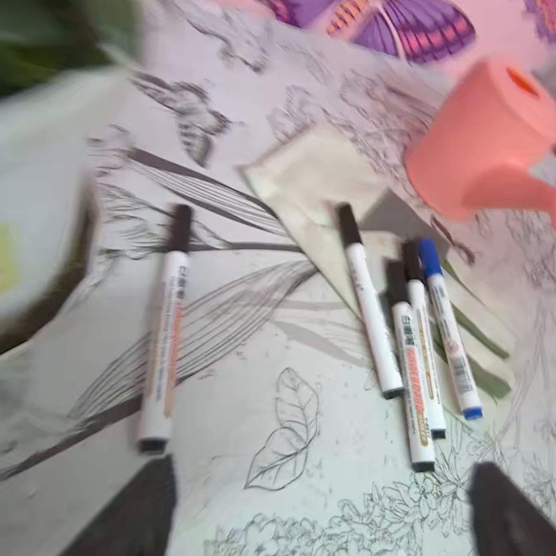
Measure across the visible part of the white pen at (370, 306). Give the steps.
True span ≈ 13.5 cm
Opposite edges: (343, 203), (394, 396)
Span in pixels = √((394 − 343)² + (396 − 203)²) = 200 px
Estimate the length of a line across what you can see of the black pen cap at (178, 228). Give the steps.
True span ≈ 3.2 cm
Opposite edges: (177, 251), (181, 204)
Span in pixels = √((181 − 177)² + (251 − 204)²) = 47 px
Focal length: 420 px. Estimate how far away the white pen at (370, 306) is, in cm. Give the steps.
Distance = focal length × true span ÷ span in pixels = 420 × 13.5 ÷ 200 = 28.4 cm
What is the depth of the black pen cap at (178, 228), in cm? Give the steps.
Distance = focal length × true span ÷ span in pixels = 420 × 3.2 ÷ 47 = 28.6 cm
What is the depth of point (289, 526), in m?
0.213
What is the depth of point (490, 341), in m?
0.342
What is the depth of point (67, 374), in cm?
19.9
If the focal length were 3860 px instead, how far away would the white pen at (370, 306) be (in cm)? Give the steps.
Distance = focal length × true span ÷ span in pixels = 3860 × 13.5 ÷ 200 = 260.6 cm
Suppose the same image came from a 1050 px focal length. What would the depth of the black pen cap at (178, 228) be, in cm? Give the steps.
Distance = focal length × true span ÷ span in pixels = 1050 × 3.2 ÷ 47 = 71.5 cm
